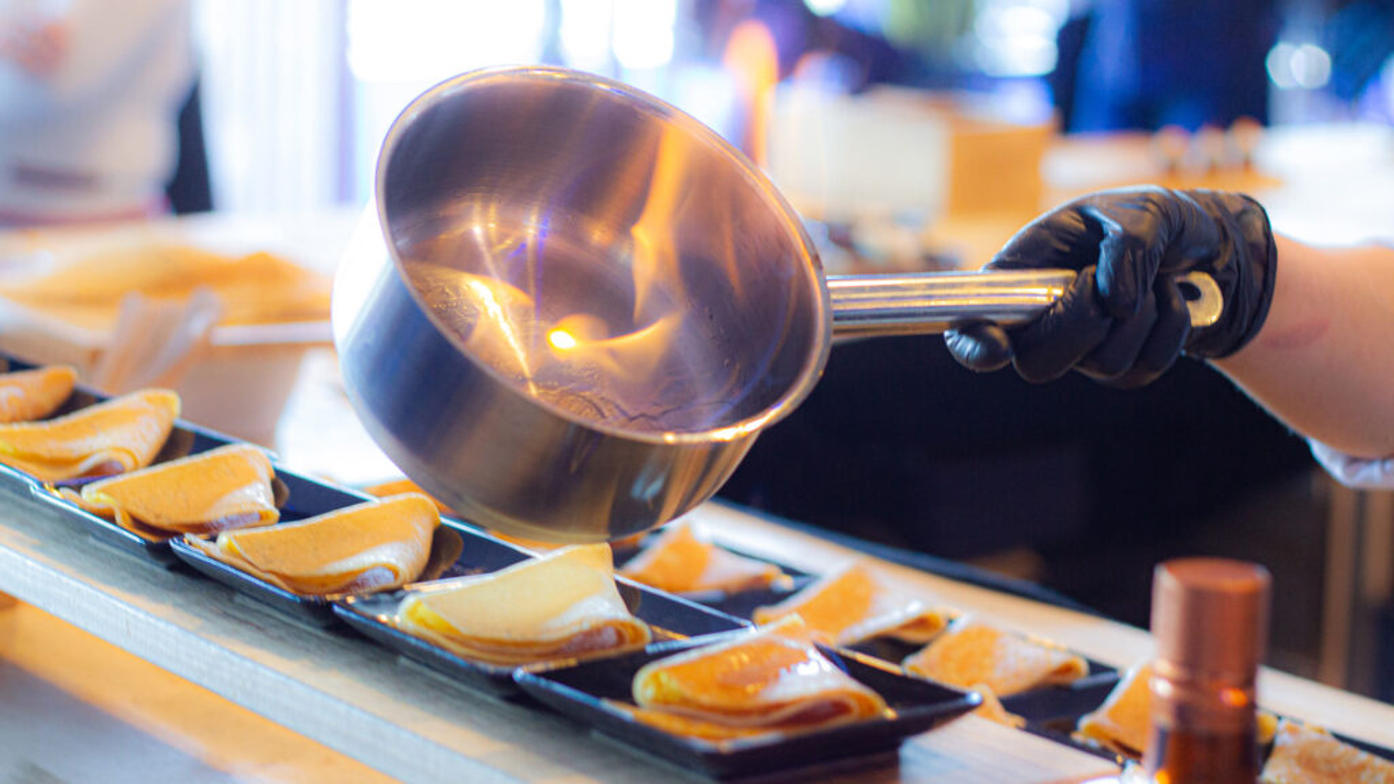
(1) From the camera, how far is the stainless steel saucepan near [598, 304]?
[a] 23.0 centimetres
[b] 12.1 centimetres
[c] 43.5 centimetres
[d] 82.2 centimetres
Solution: d
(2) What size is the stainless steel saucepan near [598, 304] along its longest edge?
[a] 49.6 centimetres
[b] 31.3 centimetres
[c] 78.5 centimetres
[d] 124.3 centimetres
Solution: b
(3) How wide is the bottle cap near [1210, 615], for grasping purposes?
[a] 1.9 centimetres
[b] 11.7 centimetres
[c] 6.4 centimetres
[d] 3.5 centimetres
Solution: d
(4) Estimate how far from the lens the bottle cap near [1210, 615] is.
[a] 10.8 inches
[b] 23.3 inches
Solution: b
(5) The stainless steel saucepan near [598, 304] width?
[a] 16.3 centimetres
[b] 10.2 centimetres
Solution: a
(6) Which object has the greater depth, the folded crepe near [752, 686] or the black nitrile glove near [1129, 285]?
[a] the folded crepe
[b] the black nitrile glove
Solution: b
